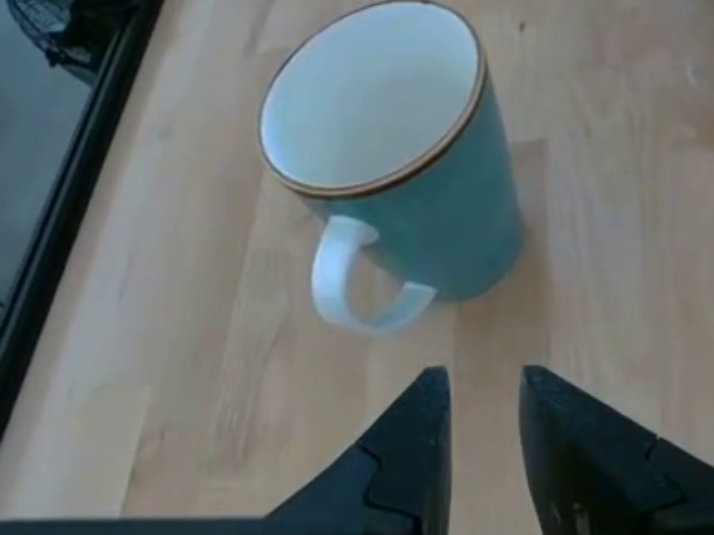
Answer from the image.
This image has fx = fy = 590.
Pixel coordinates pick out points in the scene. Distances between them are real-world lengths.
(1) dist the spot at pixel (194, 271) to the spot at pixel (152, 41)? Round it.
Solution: The distance is about 27cm.
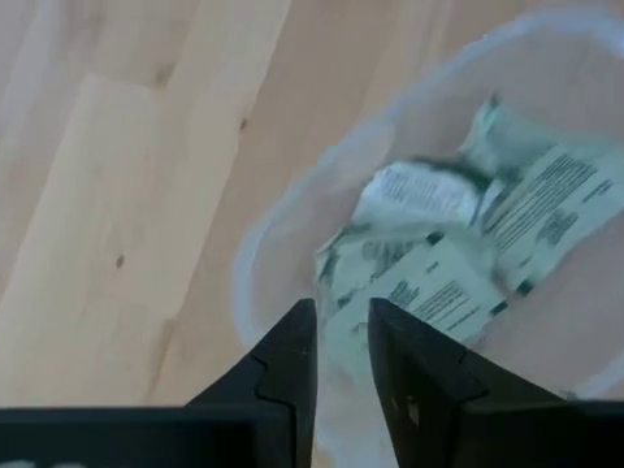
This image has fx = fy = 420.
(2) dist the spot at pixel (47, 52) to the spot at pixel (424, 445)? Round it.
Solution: The distance is about 25cm.
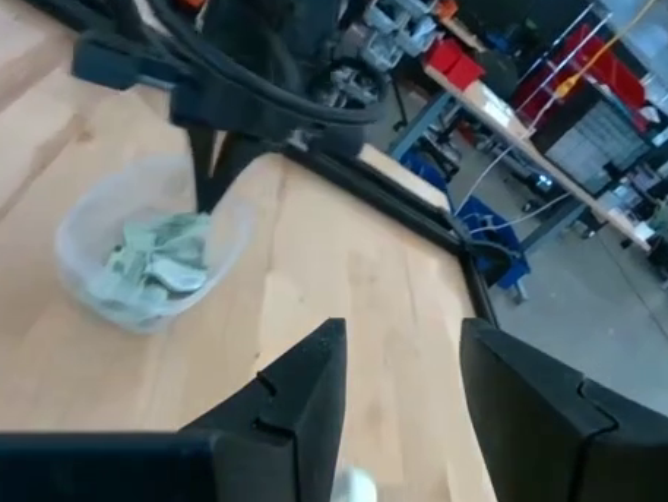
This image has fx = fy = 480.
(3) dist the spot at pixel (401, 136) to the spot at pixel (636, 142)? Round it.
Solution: The distance is about 120cm.
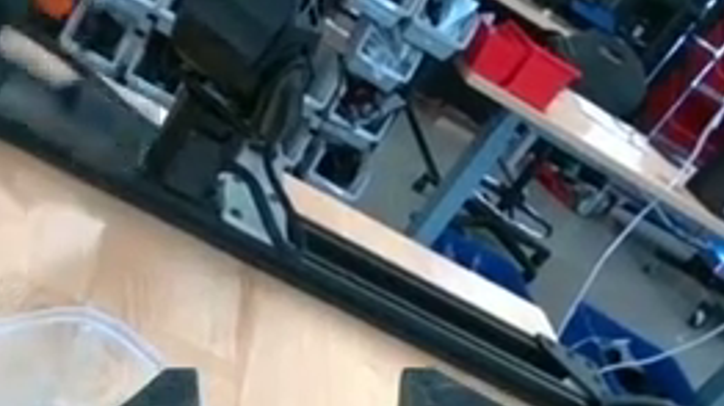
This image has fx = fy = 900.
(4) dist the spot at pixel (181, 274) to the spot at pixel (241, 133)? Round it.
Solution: The distance is about 10cm.
